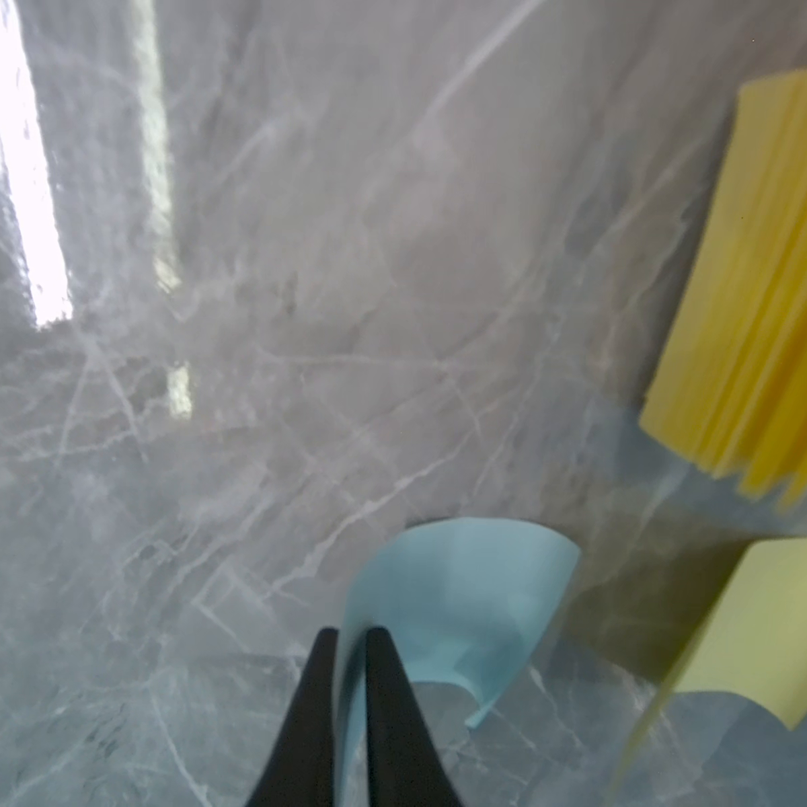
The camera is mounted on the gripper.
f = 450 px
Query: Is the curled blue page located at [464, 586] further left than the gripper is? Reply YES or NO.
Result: NO
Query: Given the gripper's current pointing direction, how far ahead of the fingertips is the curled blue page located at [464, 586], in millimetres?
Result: It's 13mm.
